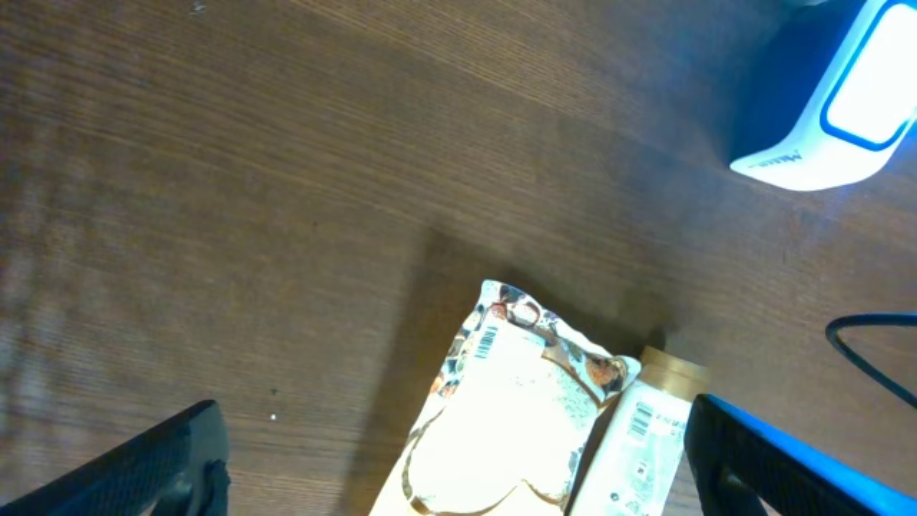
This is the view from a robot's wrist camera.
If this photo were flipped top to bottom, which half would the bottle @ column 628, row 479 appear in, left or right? right
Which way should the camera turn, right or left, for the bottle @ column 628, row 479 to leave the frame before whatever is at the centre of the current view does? left
